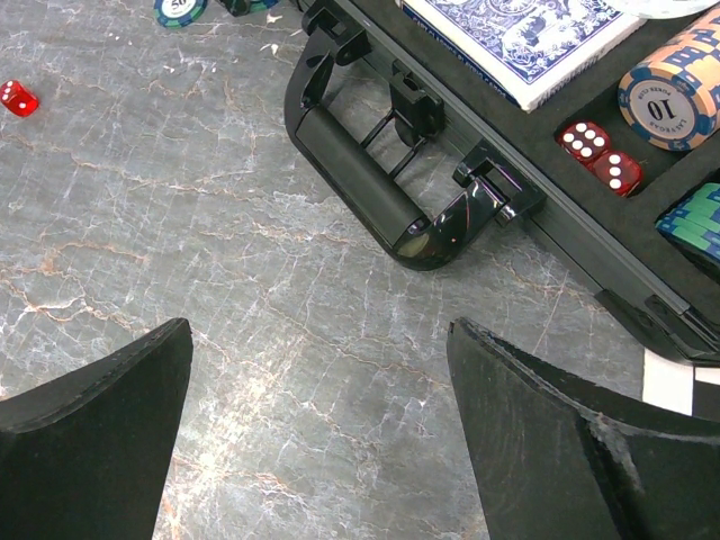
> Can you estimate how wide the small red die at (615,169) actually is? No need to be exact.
Just about 2 cm.
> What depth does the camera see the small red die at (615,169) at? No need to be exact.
About 19 cm.
